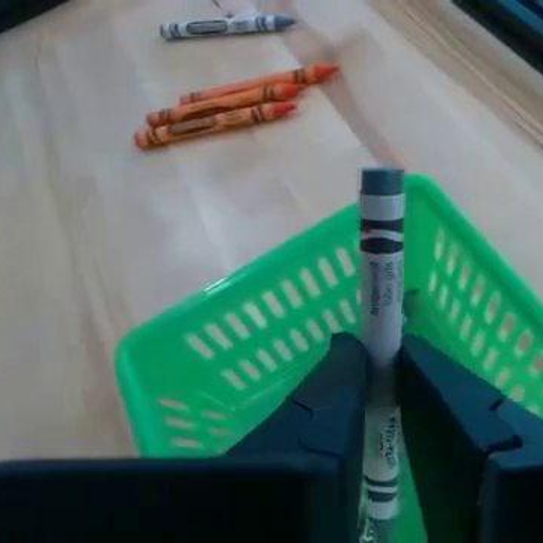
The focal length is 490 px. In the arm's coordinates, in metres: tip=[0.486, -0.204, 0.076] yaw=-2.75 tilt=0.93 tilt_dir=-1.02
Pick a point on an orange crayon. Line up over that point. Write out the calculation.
Orange crayon: pixel (243, 118)
Spot straight below the gripper: (388, 354)
Gap right in the picture ≈ -0.078 m
Gap up in the picture ≈ 0.167 m
Picture right, in the arm's axes = (cos(yaw), sin(yaw)) = (cos(-2.75), sin(-2.75)) = (-0.924, -0.382)
Picture up, in the arm's axes = (-sin(yaw), cos(yaw)) = (0.382, -0.924)
Move = gap right × picture right + gap up × picture up = -0.078 × (-0.924, -0.382) + 0.167 × (0.382, -0.924) = (0.136, -0.125) m
Target = tip + move = (0.486, -0.204) + (0.136, -0.125) = (0.622, -0.329) m
Distance to move = √(0.136² + (-0.125)²) = 0.185 m
Already lined up (within 0.02 m)? 0.185 ≥ 0.02, so no
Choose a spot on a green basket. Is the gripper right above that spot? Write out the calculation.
Green basket: pixel (216, 361)
Spot straight below the gripper: (388, 354)
Gap right in the picture ≈ -0.063 m
Gap up in the picture ≈ 0.021 m
Picture right, in the arm's axes = (cos(yaw), sin(yaw)) = (cos(-2.75), sin(-2.75)) = (-0.924, -0.382)
Picture up, in the arm's axes = (-sin(yaw), cos(yaw)) = (0.382, -0.924)
Move = gap right × picture right + gap up × picture up = -0.063 × (-0.924, -0.382) + 0.021 × (0.382, -0.924) = (0.066, 0.005) m
Target = tip + move = (0.486, -0.204) + (0.066, 0.005) = (0.552, -0.199) m
Distance to move = √(0.066² + 0.005²) = 0.066 m
Lined up (within 0.02 m)? 0.066 ≥ 0.02, so no
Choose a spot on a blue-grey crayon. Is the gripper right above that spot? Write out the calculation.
Blue-grey crayon: pixel (227, 29)
Spot straight below the gripper: (388, 354)
Gap right in the picture ≈ -0.098 m
Gap up in the picture ≈ 0.250 m
Picture right, in the arm's axes = (cos(yaw), sin(yaw)) = (cos(-2.75), sin(-2.75)) = (-0.924, -0.382)
Picture up, in the arm's axes = (-sin(yaw), cos(yaw)) = (0.382, -0.924)
Move = gap right × picture right + gap up × picture up = -0.098 × (-0.924, -0.382) + 0.250 × (0.382, -0.924) = (0.186, -0.194) m
Target = tip + move = (0.486, -0.204) + (0.186, -0.194) = (0.672, -0.398) m
Distance to move = √(0.186² + (-0.194)²) = 0.269 m
Lined up (within 0.02 m)? 0.269 ≥ 0.02, so no
